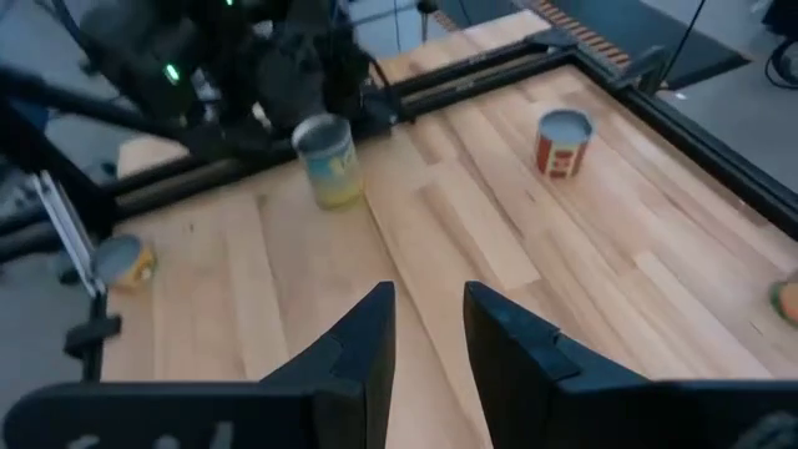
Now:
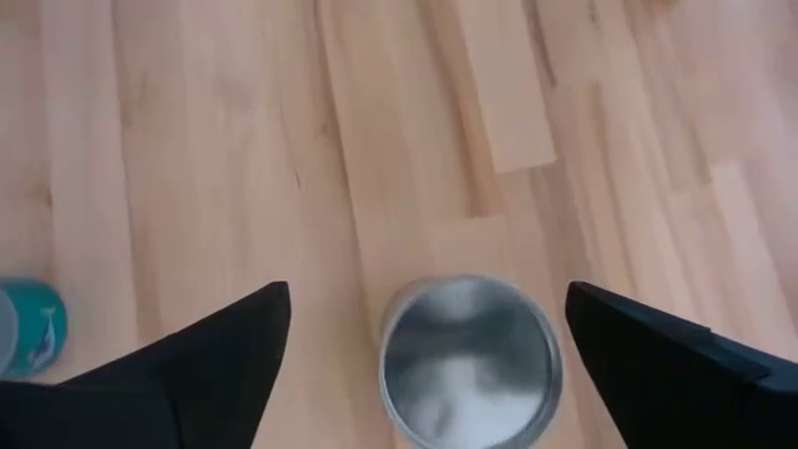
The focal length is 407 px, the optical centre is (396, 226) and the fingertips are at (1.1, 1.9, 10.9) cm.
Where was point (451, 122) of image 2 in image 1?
[471, 270]
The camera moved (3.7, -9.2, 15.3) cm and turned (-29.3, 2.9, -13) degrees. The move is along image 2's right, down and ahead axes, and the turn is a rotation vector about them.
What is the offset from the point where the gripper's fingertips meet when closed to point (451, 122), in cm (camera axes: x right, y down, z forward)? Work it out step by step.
Same point in image 1: (471, 270)
Lens distortion: small
With the camera's turn undone = (471, 270) rotated by (29.3, -2.9, 13) degrees = (467, 70)
Parallax in y = 70 - 122 = -52 px
Pixels from centre = 70 - 226 = -156 px
Depth = (focal length * move down - pixels from centre * move ahead) / parallax = (407 * (-9.2) - (-156) * 15.3) / (-52) = (-3744.4 - (-2386.8)) / (-52) = -1357.6 / (-52) = 26.1 cm
Right of the camera = (x - centre x) * depth / focal length = (451 - 396) * 26.1 / 407 = 3.5 cm
Down from the camera = (y - centre y) * depth / focal length = (122 - 226) * 26.1 / 407 = -6.7 cm
From the fingertips = (right, down, depth) - fingertips = (3.5, -6.7, 26.1) - (1.1, 1.9, 10.9) = (2.4, -8.6, 15.2) cm
Is that point where the fingertips would close? no
